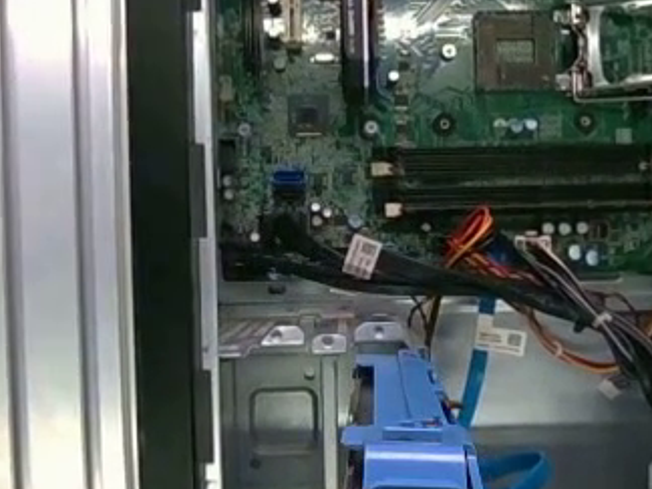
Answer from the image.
> How far does the point at [27, 230] sit from the point at [87, 329], in centimetres? A rough figure will do. Don't use digits.
six centimetres
> What's the depth to the point at [435, 294], in centimetres? A rough figure will do. Don't use digits.
thirty-six centimetres
> Tell me the distance between the camera and the point at [27, 230]. (in centimetres) A rough figure will do. Don't use digits.
forty-four centimetres
> Guess how far the point at [89, 300] is from the lens. (in centimetres) A rough figure will do. Don't use digits.
forty-four centimetres
> depth of the point at [417, 182]
(in centimetres) A rough figure will do. Don't use digits.
forty-one centimetres
